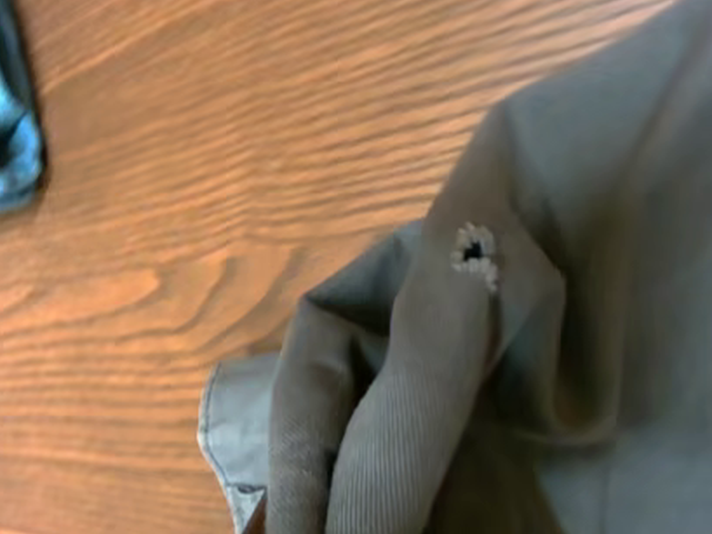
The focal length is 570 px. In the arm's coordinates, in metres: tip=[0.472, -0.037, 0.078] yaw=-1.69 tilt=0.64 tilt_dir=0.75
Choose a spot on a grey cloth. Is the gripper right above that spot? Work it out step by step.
Grey cloth: at (613, 338)
Going straight down, the gripper lands at: (473, 387)
Error right in the image ≈ 0.038 m
Error up in the image ≈ 0.020 m
Image right, in the arm's axes = (cos(yaw), sin(yaw)) = (cos(-1.69), sin(-1.69)) = (-0.119, -0.993)
Image up, in the arm's axes = (-sin(yaw), cos(yaw)) = (0.993, -0.119)
Move = error right × image right + error up × image up = 0.038 × (-0.119, -0.993) + 0.020 × (0.993, -0.119) = (0.015, -0.040) m
New position = tip + move = (0.472, -0.037) + (0.015, -0.040) = (0.487, -0.077) m
Distance to move = √(0.015² + (-0.040)²) = 0.043 m
Lined up (within 0.02 m)? 0.043 ≥ 0.02, so no
